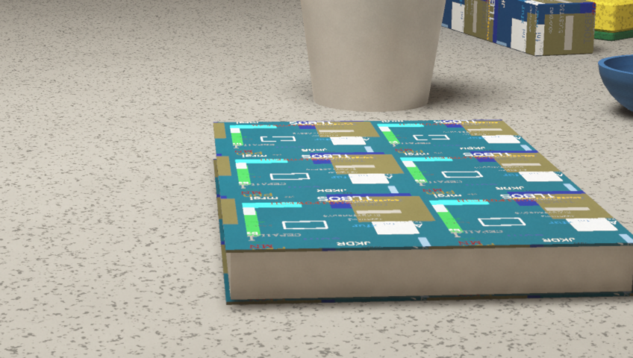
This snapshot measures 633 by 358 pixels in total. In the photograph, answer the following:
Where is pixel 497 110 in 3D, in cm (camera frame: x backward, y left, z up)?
(-71.2, -9.7, 3.7)

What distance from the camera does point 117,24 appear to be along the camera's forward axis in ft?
3.38

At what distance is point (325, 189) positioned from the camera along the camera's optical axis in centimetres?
47.6

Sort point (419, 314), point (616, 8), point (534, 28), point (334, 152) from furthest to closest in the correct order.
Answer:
point (616, 8), point (534, 28), point (334, 152), point (419, 314)

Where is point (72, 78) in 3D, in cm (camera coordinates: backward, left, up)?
(-79.3, 14.5, 6.0)

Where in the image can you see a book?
[406, 215]

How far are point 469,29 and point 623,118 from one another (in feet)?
1.02

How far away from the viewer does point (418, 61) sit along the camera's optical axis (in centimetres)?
70.4

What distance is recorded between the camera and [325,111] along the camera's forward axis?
27.73 inches

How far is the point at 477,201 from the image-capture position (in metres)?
0.46

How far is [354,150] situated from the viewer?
536mm

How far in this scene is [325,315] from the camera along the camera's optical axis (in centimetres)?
39.9

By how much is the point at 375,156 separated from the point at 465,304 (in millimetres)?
126

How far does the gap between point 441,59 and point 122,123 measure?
0.928ft

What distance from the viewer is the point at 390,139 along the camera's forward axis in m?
0.56

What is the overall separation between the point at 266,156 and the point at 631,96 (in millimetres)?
242

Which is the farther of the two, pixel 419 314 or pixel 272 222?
pixel 272 222

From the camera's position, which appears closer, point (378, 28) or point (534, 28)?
point (378, 28)
